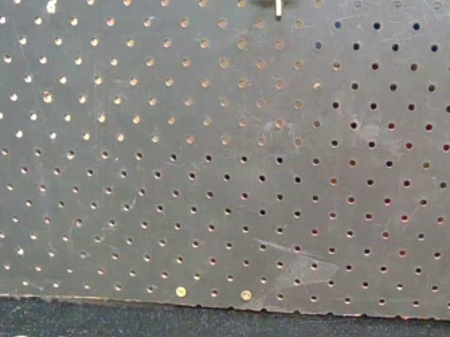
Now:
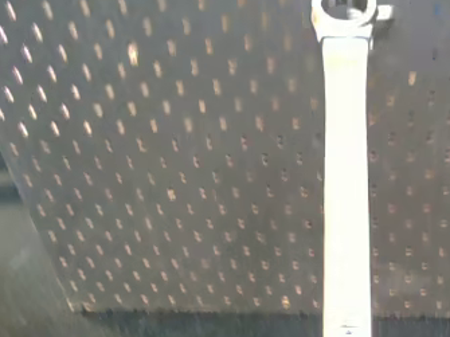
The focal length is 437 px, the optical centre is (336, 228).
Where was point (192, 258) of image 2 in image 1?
[84, 231]
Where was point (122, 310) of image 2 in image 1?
out of view
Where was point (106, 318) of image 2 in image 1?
out of view
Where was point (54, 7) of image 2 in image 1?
out of view
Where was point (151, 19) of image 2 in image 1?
out of view
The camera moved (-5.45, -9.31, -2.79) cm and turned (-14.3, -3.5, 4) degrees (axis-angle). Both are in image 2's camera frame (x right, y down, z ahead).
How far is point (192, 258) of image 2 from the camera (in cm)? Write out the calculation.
Same point in image 1: (84, 231)
Lens distortion: small
Without the rotation = (84, 231) rotated by (14.3, 3.5, -4) degrees = (110, 138)
Disparity in y = 138 - 258 = -120 px
Pixels from centre = 138 - 228 = -90 px
Depth = (focal length · move down - pixels from centre · move ahead) / disparity = (437 · (-9.31) - (-90) · (-2.79)) / (-120) = (-4068.47 - 251.1) / (-120) = -4319.57 / (-120) = 36.0 cm
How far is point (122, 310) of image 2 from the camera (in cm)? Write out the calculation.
Same point in image 1: out of view, so can't triangulate
Estimated depth ≈ 39.8 cm
